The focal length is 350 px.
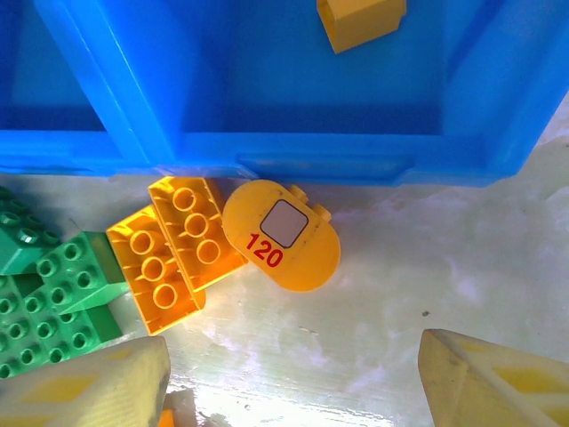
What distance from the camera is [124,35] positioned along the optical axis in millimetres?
115

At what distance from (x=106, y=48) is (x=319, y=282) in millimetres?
125

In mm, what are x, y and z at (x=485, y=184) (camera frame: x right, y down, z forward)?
(91, -13, 157)

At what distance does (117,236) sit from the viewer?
7.56 inches

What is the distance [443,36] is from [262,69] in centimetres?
10.5

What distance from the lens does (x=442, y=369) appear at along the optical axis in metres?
0.080

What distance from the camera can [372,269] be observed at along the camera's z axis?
19.0 cm

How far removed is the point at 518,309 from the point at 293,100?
166 mm

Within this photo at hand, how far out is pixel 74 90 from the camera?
227 mm

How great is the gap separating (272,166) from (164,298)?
0.307ft

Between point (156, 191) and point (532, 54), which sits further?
point (156, 191)

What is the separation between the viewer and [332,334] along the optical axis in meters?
0.190

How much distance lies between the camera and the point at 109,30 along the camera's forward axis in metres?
0.109

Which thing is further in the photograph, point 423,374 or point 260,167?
point 260,167

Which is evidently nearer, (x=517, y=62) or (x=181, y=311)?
(x=517, y=62)

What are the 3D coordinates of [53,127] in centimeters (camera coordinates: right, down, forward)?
(-15.4, -5.7, 22.6)

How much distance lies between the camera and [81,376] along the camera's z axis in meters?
0.070

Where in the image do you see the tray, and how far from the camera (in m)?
[293,151], 0.146 m
